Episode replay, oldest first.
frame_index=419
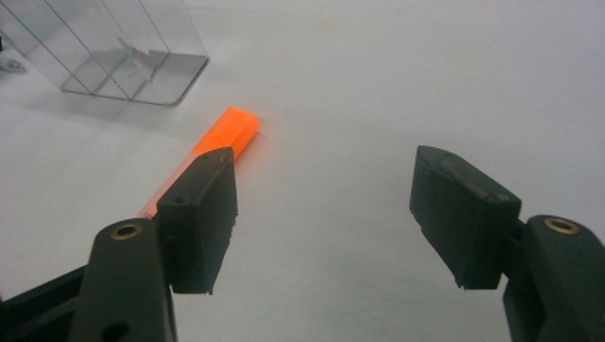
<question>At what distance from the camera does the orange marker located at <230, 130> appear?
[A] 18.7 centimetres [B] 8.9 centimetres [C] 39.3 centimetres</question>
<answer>[A] 18.7 centimetres</answer>
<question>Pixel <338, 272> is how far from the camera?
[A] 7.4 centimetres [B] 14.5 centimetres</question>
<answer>[B] 14.5 centimetres</answer>
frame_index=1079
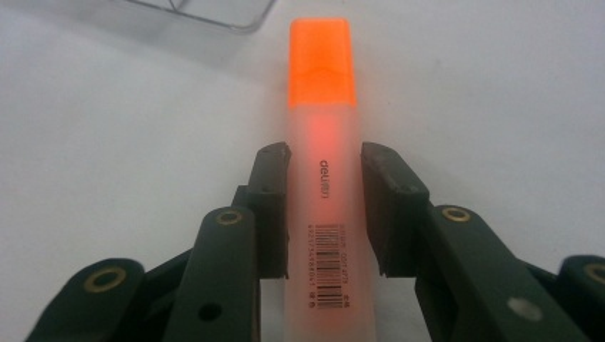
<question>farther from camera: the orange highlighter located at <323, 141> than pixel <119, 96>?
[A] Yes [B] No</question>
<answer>[B] No</answer>
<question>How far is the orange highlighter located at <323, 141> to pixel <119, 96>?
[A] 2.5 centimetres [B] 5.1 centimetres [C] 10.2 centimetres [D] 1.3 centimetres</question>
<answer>[C] 10.2 centimetres</answer>
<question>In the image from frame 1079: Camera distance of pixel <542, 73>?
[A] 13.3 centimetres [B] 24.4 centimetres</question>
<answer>[A] 13.3 centimetres</answer>
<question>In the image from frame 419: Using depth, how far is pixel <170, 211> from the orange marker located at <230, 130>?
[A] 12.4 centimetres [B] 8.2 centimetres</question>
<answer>[A] 12.4 centimetres</answer>
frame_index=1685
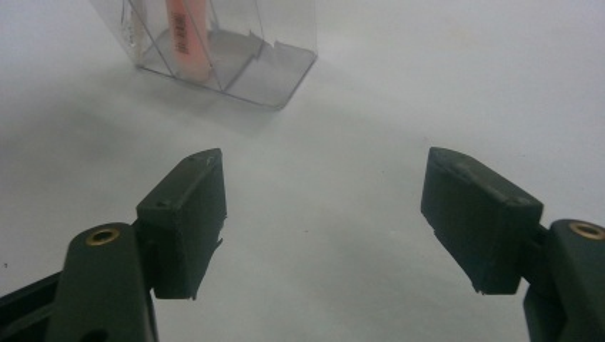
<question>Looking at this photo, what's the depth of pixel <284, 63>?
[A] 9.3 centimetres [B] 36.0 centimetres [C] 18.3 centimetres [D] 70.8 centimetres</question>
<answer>[C] 18.3 centimetres</answer>
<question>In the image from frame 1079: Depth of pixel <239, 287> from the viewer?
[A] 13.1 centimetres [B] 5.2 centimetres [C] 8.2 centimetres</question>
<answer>[B] 5.2 centimetres</answer>
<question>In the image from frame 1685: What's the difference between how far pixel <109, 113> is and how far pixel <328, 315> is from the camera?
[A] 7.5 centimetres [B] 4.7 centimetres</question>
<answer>[A] 7.5 centimetres</answer>
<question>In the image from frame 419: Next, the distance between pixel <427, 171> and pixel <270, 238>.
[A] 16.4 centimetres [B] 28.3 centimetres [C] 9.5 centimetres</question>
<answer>[C] 9.5 centimetres</answer>
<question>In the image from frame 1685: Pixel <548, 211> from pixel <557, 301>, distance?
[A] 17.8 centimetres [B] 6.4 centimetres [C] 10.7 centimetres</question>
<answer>[C] 10.7 centimetres</answer>
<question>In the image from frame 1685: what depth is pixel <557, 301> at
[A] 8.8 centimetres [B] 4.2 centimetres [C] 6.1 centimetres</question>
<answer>[C] 6.1 centimetres</answer>
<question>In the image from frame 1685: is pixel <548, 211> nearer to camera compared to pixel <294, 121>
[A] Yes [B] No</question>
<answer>[A] Yes</answer>
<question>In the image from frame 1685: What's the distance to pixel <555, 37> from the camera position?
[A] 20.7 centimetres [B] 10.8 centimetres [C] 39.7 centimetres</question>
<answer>[A] 20.7 centimetres</answer>
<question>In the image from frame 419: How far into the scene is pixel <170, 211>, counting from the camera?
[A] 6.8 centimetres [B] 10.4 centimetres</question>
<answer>[A] 6.8 centimetres</answer>
